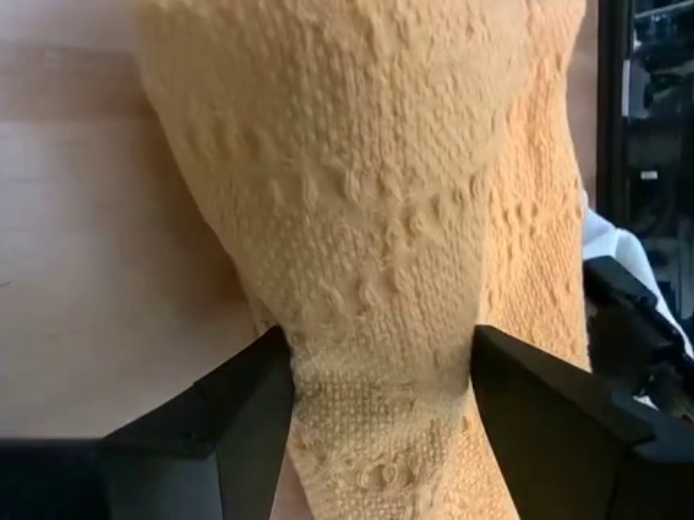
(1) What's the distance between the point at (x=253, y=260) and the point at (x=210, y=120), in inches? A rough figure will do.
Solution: 1 inch
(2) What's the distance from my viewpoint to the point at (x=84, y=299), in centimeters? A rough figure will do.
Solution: 8 centimeters
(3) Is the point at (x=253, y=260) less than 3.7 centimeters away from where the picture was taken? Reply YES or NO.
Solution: NO
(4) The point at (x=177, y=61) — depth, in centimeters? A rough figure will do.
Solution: 7 centimeters
